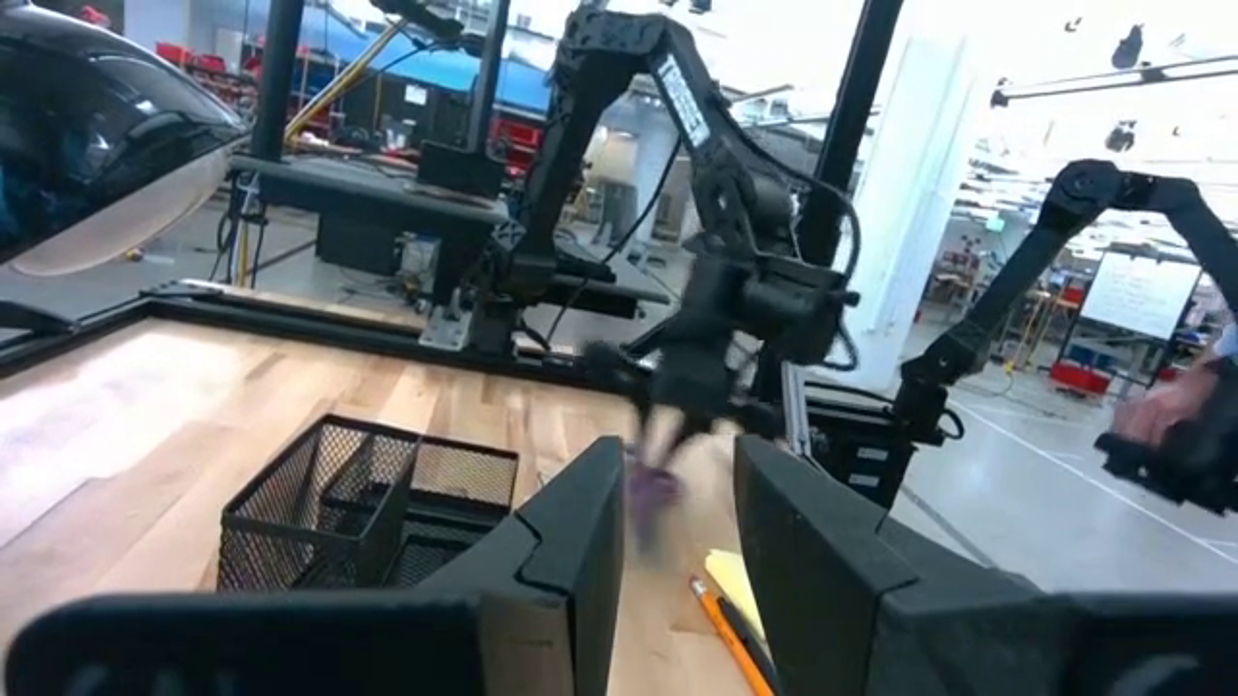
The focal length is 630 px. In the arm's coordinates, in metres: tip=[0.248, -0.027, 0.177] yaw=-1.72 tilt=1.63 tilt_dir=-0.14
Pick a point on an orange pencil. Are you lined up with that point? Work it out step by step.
Orange pencil: at (703, 592)
Where the gripper would land if it went straight down: below the picture
Error right in the picture ~ 0.078 m
Error up in the picture ~ 0.208 m
Picture right, in the arm's axes = (cos(yaw), sin(yaw)) = (cos(-1.72), sin(-1.72)) = (-0.149, -0.989)
Picture up, in the arm's axes = (-sin(yaw), cos(yaw)) = (0.989, -0.149)
Move = error right * picture right + error up * picture up = 0.078 * (-0.149, -0.989) + 0.208 * (0.989, -0.149) = (0.194, -0.108) m
Goal = tip + move = (0.248, -0.027) + (0.194, -0.108) = (0.442, -0.135) m
Length of the move = sqrt(0.194**2 + (-0.108)**2) = 0.222 m
Lined up (within 0.02 m)? 0.222 >= 0.02, so no
